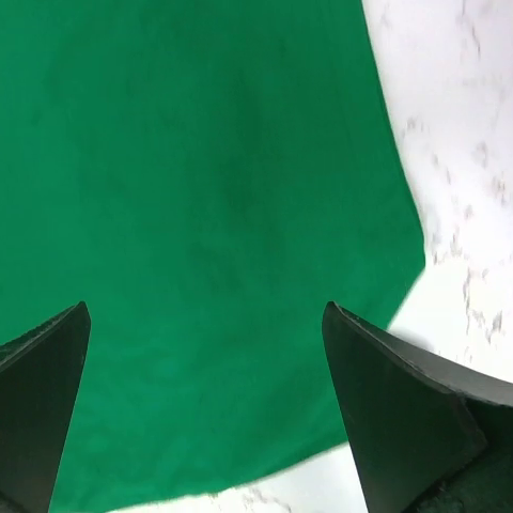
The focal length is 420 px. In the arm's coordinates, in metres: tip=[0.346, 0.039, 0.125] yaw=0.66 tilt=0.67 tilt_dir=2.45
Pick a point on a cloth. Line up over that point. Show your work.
Cloth: pixel (176, 165)
Going straight down, the gripper lands at: (236, 253)
Error right in the picture ~ -0.035 m
Error up in the picture ~ 0.053 m
Picture right, in the arm's axes = (cos(yaw), sin(yaw)) = (cos(0.66), sin(0.66)) = (0.790, 0.613)
Picture up, in the arm's axes = (-sin(yaw), cos(yaw)) = (-0.613, 0.790)
Move = error right * picture right + error up * picture up = -0.035 * (0.790, 0.613) + 0.053 * (-0.613, 0.790) = (-0.060, 0.020) m
New position = tip + move = (0.346, 0.039) + (-0.060, 0.020) = (0.286, 0.059) m
Distance to move = sqrt((-0.060)**2 + 0.020**2) = 0.063 m
Lined up before moving (within 0.02 m)? 0.063 >= 0.02, so no
